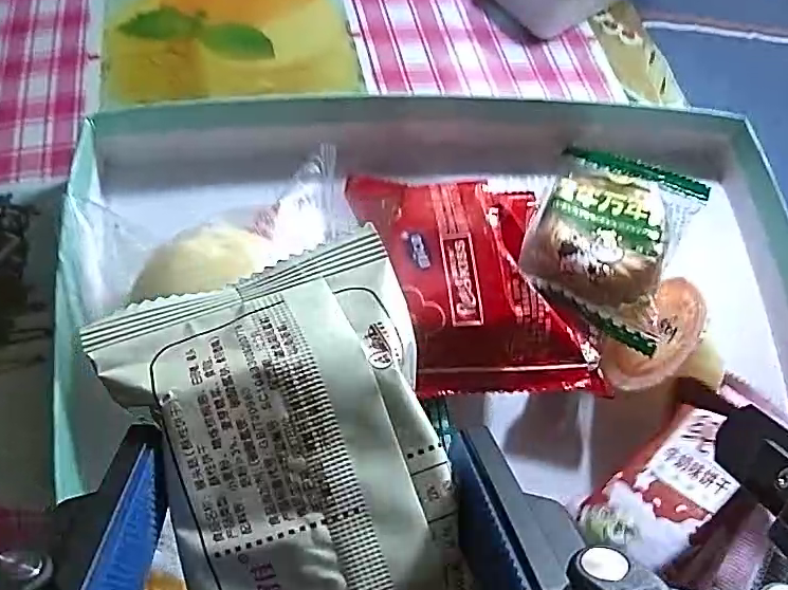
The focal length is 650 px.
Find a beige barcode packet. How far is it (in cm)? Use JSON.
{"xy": [314, 510], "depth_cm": 10.3}
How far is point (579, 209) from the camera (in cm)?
22.2
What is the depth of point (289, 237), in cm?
19.2
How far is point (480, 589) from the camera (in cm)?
9.2
